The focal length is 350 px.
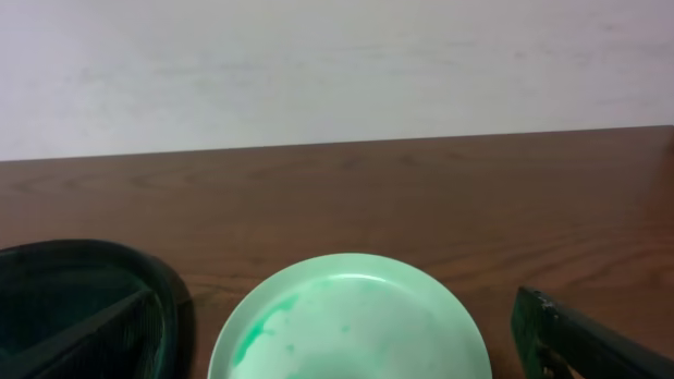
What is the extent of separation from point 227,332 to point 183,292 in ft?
0.320

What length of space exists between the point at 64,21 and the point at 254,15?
29.0 centimetres

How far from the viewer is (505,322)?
0.936 ft

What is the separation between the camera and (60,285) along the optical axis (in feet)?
1.118

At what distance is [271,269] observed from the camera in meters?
0.355

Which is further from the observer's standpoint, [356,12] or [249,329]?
[356,12]

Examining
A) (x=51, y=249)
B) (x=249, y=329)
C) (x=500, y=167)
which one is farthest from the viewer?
(x=500, y=167)

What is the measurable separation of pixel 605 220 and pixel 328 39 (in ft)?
1.415

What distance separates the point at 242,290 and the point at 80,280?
0.169 m

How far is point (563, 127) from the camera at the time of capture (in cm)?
60.7

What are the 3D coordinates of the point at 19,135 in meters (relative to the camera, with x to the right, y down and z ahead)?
(-0.571, -0.097, 0.617)

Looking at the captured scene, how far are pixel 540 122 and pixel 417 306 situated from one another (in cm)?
47.2

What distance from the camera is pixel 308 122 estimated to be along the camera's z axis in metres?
0.603

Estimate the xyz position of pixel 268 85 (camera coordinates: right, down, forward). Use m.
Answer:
(-0.112, -0.169, 0.570)

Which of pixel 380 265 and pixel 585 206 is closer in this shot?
pixel 380 265

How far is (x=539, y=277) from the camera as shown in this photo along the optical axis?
0.325 meters

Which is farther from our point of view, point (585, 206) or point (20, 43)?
point (20, 43)

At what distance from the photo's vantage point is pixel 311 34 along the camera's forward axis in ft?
1.749

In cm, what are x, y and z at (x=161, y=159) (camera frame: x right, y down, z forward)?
(-30.4, -5.2, 60.4)

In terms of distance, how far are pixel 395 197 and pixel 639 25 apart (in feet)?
1.491

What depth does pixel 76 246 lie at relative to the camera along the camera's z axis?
374mm

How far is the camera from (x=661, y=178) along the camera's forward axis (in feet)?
1.516

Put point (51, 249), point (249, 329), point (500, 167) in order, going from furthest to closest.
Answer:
point (500, 167), point (51, 249), point (249, 329)
